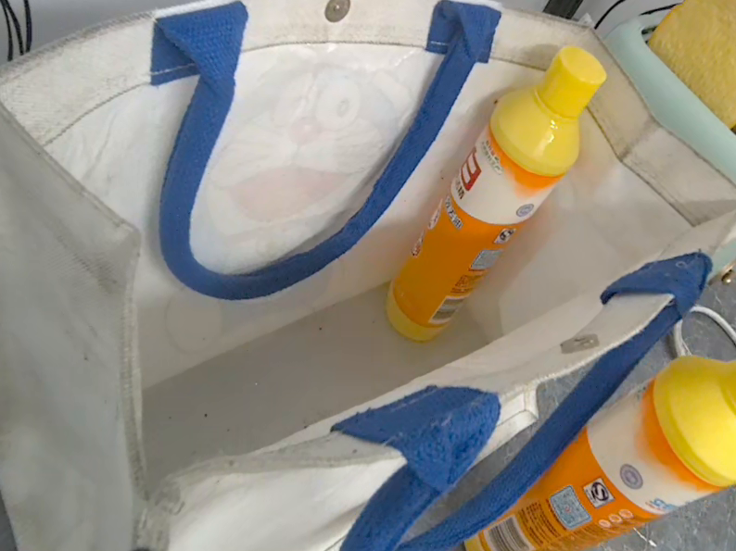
> is the yellow squat bottle @ (525,151) thinner than 3.9 inches across
Return JSON.
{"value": true}
> the yellow squat bottle @ (525,151) or the bag nearer to camera
Return JSON.
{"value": "bag"}
> need distance the bag @ (98,220) to the yellow squat bottle @ (525,151)
Give it in inches. Return JSON.
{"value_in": 8.7}
